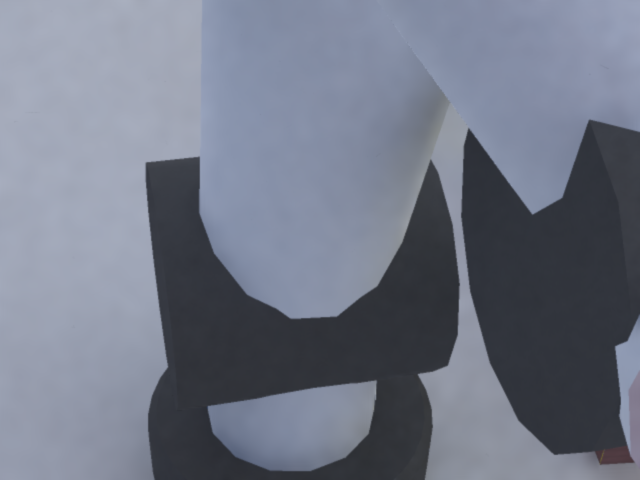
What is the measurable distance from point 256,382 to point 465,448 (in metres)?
0.149

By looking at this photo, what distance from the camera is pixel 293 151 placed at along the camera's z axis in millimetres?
281

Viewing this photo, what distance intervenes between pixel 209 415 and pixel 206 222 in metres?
0.127

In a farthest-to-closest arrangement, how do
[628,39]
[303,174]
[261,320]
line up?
[261,320] → [303,174] → [628,39]

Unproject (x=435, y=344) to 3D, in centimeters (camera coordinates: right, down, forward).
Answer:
(4.3, 3.8, 38.4)

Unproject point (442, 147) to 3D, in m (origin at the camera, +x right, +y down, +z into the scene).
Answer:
(0.080, -0.060, 0.680)

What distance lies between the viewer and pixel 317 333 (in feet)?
1.206

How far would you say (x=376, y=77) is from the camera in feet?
0.830

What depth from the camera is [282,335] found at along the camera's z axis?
0.365 meters

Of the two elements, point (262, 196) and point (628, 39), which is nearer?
point (628, 39)

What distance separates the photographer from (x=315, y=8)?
233mm

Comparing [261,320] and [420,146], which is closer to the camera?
[420,146]

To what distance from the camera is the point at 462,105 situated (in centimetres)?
22.9

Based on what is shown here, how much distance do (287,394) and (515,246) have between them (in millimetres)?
167

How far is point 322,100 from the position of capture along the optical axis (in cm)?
25.9

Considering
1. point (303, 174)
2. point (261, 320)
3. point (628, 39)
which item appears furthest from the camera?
point (261, 320)

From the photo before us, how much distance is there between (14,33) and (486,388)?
47.0 centimetres

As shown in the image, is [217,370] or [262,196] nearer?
[262,196]

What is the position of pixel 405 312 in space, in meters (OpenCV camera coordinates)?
(0.031, 0.026, 0.372)

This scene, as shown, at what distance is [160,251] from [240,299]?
0.033 m

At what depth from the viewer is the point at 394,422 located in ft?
1.482

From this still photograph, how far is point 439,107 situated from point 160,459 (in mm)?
221

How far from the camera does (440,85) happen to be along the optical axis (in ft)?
0.753
